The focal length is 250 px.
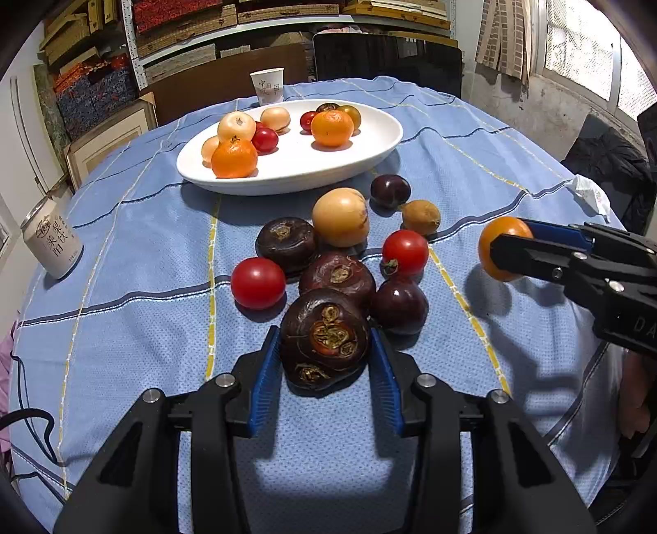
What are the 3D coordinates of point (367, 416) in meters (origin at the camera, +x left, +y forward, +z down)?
(-0.020, 0.106, 0.070)

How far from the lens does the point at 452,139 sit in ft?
0.991

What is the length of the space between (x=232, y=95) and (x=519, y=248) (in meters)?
1.397

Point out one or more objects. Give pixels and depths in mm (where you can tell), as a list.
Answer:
- paper cup (267, 86): 413 mm
- blue checked cloth (472, 164): 253 mm
- drink can (51, 238)
- orange tomato (486, 251): 117 mm
- dark brown water chestnut (325, 337)
- white oval plate (370, 154)

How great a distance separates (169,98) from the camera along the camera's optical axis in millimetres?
886

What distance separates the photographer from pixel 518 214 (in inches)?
7.52

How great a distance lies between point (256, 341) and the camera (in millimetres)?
134

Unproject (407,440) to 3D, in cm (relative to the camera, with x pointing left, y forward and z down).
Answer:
(-3.9, 9.6, 8.0)

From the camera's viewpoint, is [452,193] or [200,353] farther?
[452,193]

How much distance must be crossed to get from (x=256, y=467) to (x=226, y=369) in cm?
5.6

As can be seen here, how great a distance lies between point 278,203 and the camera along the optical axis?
8.34 inches

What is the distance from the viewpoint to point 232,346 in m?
0.132

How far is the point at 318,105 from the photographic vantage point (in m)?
0.326

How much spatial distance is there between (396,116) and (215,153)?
307 mm

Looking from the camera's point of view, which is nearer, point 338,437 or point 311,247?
point 338,437

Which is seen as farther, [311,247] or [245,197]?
[245,197]

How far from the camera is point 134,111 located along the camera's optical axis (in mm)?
812

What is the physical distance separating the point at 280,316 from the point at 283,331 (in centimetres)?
3.8
